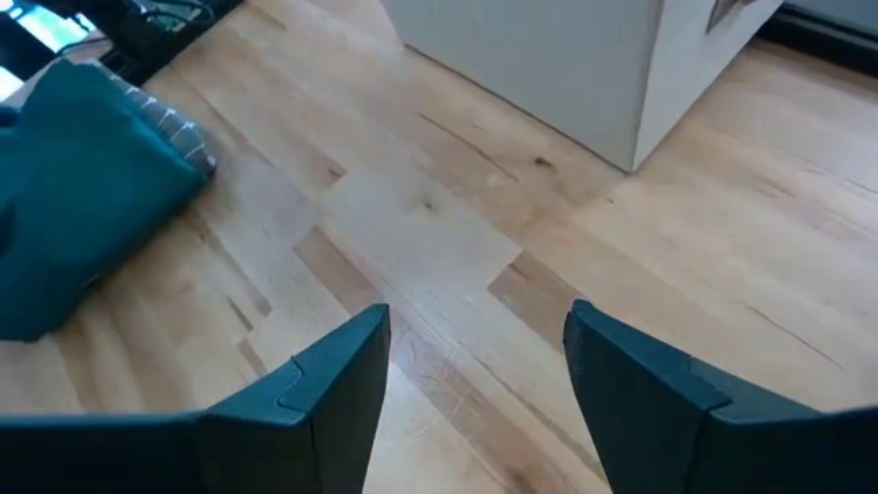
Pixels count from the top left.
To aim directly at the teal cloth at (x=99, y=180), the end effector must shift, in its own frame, down.
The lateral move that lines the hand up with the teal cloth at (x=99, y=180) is 32.7 cm to the left.
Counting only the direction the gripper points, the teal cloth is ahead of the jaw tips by 30.7 cm.
